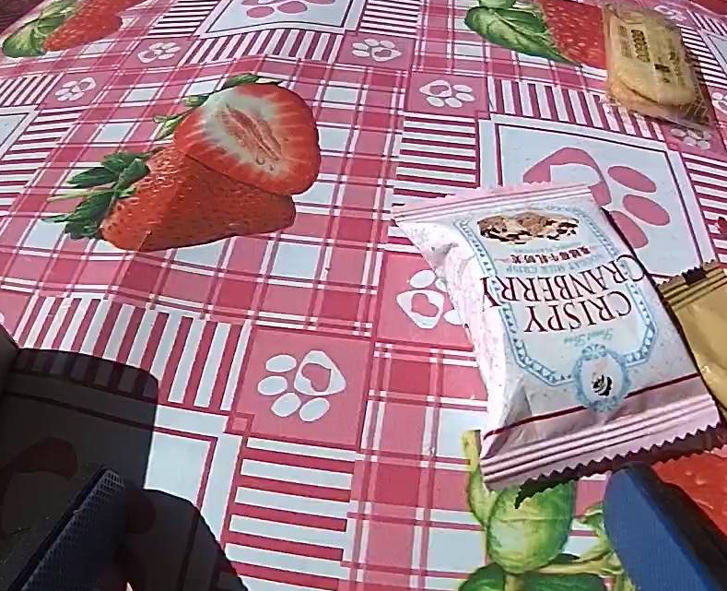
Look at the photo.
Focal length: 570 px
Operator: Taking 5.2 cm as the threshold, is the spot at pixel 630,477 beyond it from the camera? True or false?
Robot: True
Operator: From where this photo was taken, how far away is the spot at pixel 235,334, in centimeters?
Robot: That's 13.5 cm.
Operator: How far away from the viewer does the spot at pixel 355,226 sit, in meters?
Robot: Estimated at 0.157 m.
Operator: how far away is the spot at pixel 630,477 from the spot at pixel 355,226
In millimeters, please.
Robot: Just about 98 mm.
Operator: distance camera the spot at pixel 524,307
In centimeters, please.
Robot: Looks like 11.6 cm.
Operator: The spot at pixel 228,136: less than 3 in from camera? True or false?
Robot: False
